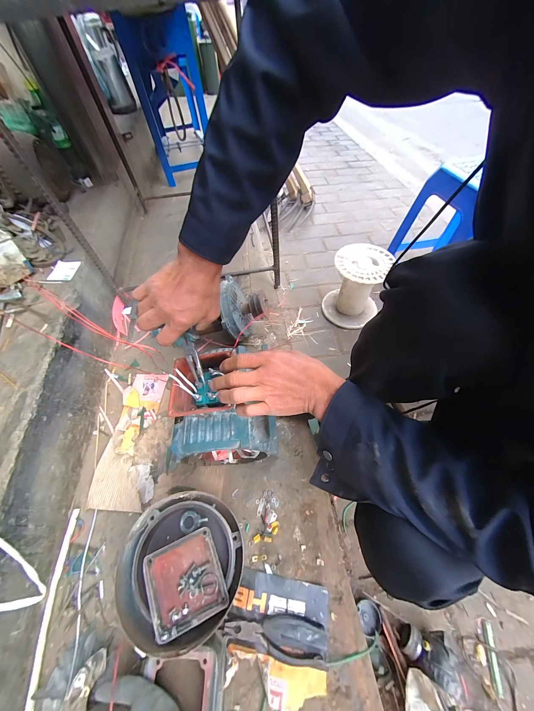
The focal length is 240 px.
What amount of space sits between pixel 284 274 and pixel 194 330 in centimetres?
90.4

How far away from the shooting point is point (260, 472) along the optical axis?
1.791 feet

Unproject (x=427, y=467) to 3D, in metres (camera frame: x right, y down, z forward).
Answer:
(0.157, 0.110, 0.238)

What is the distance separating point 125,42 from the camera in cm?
107.2

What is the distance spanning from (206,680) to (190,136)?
2610mm

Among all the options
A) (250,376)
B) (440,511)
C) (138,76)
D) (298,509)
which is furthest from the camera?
(138,76)

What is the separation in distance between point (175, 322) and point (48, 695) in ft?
1.942

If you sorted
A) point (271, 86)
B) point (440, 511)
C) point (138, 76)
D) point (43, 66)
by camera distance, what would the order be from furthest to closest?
point (138, 76) > point (43, 66) > point (440, 511) > point (271, 86)

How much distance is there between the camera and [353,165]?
6.397 feet

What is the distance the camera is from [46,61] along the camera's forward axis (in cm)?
77.2

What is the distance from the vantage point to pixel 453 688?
0.446 m

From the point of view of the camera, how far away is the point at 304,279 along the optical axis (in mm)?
1155

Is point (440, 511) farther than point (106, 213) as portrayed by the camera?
No

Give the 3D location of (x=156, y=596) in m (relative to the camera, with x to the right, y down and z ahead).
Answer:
(-0.172, 0.376, 0.381)

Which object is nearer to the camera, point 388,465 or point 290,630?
point 388,465

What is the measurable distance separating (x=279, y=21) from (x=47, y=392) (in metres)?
0.638

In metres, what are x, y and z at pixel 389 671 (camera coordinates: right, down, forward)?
(0.244, 0.633, 0.489)

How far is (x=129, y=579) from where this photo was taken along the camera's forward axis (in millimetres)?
404

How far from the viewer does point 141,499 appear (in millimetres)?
506

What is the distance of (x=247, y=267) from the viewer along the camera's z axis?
2.899 ft

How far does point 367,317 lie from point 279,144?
0.850 metres

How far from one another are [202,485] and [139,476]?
0.139 m

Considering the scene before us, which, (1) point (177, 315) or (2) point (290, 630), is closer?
(1) point (177, 315)
